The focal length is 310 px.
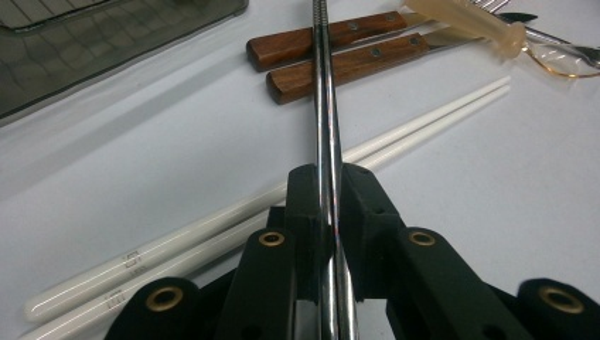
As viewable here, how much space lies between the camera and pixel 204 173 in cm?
12.9

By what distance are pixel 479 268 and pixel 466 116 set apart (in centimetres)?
8.2

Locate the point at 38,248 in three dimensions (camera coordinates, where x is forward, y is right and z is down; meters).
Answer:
(0.106, -0.091, 0.027)

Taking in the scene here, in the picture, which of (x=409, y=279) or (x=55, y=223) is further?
(x=55, y=223)

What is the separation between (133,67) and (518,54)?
0.719 ft

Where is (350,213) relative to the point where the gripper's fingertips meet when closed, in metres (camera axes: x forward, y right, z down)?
(-0.029, 0.004, 0.004)

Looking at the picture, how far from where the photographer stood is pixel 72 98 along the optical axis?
136 mm

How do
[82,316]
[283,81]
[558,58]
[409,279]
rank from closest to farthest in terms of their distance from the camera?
[409,279] < [82,316] < [283,81] < [558,58]

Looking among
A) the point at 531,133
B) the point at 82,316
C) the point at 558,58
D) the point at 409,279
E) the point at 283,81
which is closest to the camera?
the point at 409,279

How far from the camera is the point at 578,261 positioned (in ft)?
0.437

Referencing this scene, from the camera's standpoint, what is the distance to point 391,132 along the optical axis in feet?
0.499

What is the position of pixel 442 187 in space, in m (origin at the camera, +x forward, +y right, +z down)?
(0.142, 0.066, 0.008)

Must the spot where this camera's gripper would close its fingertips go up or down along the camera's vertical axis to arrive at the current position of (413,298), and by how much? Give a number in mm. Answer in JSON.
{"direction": "down", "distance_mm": 17}

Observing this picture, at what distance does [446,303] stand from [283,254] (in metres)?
0.032

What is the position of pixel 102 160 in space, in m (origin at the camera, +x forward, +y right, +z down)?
(0.125, -0.081, -0.004)

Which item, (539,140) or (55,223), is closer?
(55,223)

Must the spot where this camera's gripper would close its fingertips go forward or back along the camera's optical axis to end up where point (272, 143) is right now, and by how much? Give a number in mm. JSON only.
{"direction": "forward", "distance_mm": 26}

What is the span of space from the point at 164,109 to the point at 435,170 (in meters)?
0.129

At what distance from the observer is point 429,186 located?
0.141m

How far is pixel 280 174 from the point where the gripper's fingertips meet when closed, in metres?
0.027

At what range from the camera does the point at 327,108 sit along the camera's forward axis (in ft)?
0.443

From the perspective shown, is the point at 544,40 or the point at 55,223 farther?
the point at 544,40

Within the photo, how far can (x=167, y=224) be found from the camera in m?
0.116

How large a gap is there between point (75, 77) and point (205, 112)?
56 millimetres

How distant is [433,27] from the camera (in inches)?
7.58

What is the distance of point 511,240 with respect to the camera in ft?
0.438

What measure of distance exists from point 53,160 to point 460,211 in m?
0.173
